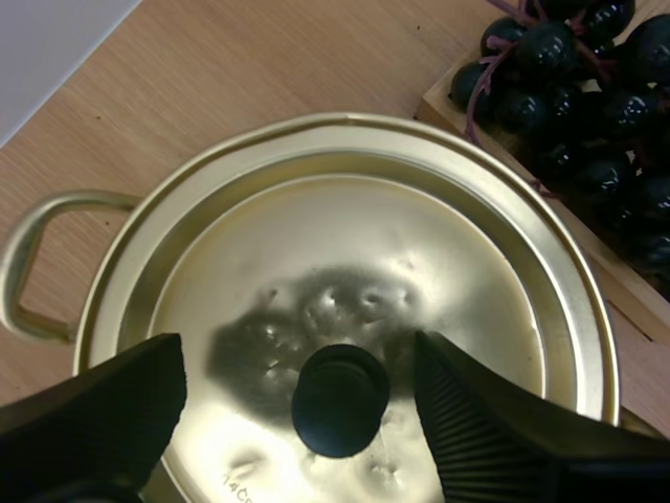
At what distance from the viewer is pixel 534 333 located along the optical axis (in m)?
0.13

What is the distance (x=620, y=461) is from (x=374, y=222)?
94 mm

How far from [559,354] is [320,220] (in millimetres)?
88

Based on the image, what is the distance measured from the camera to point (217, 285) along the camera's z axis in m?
0.13

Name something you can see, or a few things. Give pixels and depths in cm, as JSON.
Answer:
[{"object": "black knob", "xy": [340, 400], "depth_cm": 10.2}]

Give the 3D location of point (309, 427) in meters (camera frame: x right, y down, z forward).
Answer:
(-0.008, 0.044, 0.102)

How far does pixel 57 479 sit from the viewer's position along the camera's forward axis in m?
0.07

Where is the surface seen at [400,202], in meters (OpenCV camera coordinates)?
(0.019, -0.016, 0.134)

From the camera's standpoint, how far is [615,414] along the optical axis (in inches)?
4.88

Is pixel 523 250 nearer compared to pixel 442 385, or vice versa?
pixel 442 385

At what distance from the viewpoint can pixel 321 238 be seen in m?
0.13

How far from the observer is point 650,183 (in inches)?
5.77

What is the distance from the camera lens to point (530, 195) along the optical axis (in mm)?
128

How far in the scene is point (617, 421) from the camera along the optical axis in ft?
0.41

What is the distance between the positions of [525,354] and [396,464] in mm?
54

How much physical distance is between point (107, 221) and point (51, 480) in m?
0.17

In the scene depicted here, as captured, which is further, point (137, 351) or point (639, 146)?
point (639, 146)

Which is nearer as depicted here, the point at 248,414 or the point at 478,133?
the point at 248,414
